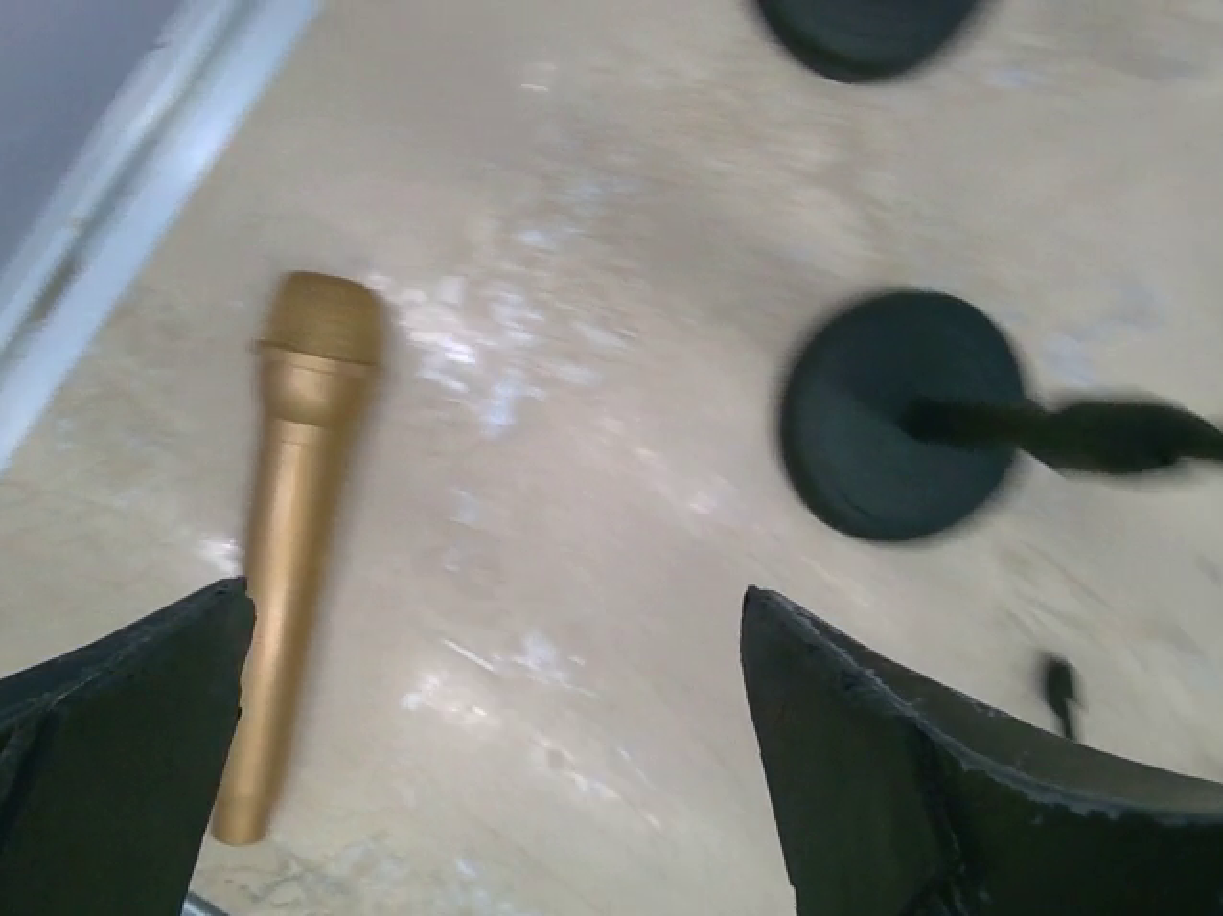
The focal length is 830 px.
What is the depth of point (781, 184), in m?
0.34
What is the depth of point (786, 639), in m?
0.12
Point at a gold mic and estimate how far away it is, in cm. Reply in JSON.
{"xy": [323, 334], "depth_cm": 29.7}
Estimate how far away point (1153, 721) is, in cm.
37.7
